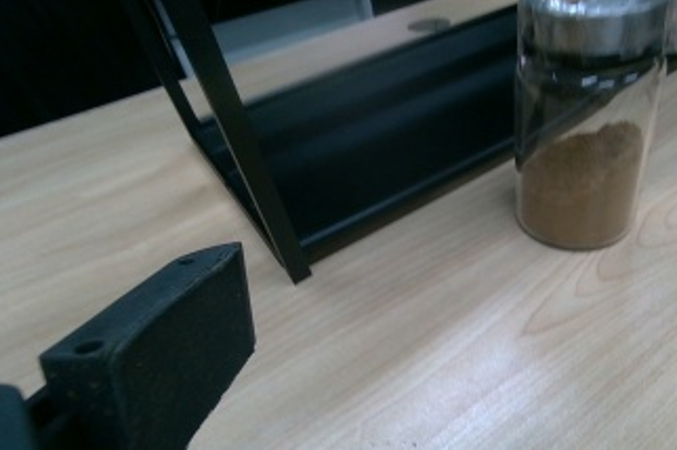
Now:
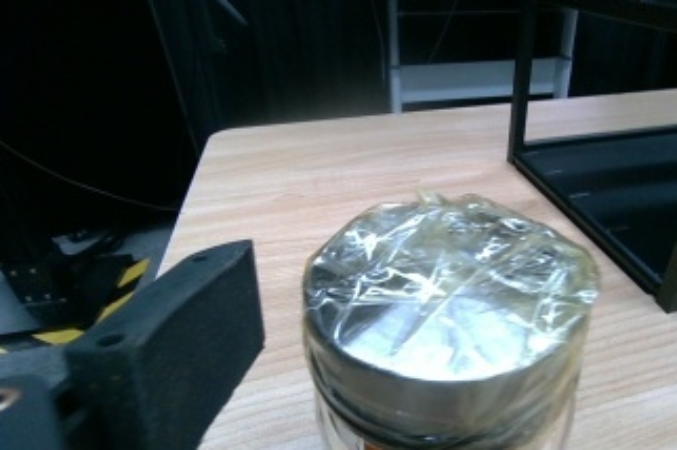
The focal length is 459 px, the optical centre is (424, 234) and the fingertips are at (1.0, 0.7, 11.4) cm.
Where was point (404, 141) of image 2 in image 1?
[80, 148]
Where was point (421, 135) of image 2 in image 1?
[107, 134]
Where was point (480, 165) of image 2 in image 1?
[161, 156]
